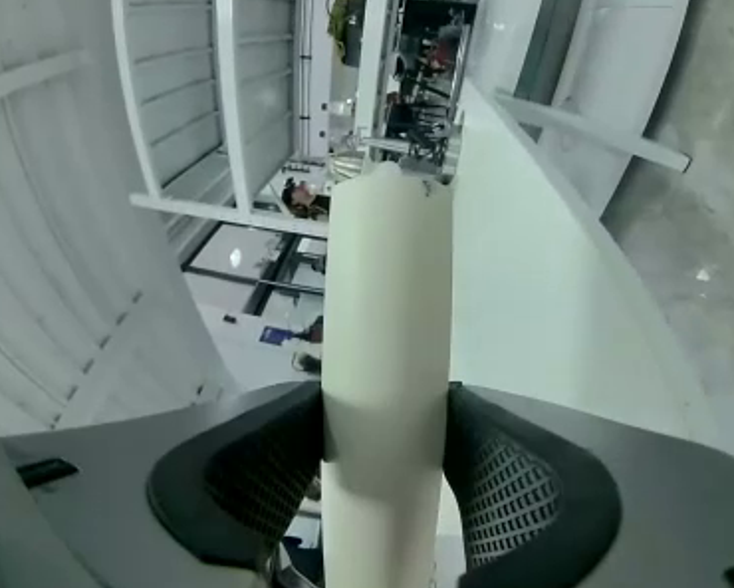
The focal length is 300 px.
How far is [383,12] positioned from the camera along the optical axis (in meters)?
0.509

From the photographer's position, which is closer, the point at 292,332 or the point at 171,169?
the point at 171,169

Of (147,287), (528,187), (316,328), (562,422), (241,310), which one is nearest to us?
(562,422)

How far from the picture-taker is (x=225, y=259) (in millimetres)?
5235

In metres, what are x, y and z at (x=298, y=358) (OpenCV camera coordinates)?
(-0.854, 0.819, 3.784)

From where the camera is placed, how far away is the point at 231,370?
151.91 inches

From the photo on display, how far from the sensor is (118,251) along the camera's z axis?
187.1cm

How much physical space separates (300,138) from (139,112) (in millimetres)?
771

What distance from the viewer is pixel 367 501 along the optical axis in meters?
0.105

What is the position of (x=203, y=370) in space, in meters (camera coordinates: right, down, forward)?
(-1.936, 0.958, 3.410)

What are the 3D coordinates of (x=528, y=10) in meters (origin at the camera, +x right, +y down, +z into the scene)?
(0.389, -0.664, 0.456)

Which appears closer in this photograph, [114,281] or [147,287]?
[114,281]

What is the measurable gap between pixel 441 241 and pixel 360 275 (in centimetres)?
3.1

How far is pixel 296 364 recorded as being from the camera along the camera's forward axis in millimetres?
3820

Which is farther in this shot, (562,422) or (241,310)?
(241,310)

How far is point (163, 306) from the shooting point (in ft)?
8.075

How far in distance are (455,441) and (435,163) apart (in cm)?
66.3

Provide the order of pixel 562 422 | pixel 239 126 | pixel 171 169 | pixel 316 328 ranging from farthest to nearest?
pixel 316 328 → pixel 171 169 → pixel 239 126 → pixel 562 422

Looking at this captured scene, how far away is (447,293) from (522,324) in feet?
0.661

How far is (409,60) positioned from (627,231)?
125.15 inches

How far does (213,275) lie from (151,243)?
3.149m

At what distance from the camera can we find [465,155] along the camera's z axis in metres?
0.531

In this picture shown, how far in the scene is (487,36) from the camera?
0.697m
